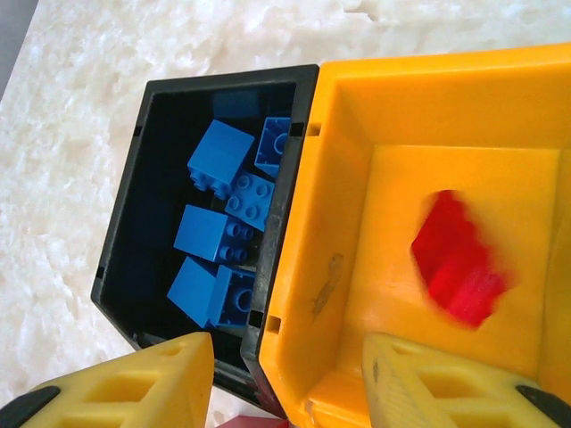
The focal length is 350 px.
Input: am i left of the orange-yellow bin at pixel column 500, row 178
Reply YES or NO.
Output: YES
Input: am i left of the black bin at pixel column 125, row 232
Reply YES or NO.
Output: NO
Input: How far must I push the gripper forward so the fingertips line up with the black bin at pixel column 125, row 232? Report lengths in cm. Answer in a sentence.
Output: The black bin at pixel column 125, row 232 lies ahead of the gripper tips, along the gripper axis, by 12.0 cm.
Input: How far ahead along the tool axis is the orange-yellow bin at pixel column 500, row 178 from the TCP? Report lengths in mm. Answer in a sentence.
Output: The axial distance from the jaws to the orange-yellow bin at pixel column 500, row 178 is 111 mm.
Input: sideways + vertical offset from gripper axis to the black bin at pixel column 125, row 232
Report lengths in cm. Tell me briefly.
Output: Shift 9.8 cm left and 2.8 cm down.
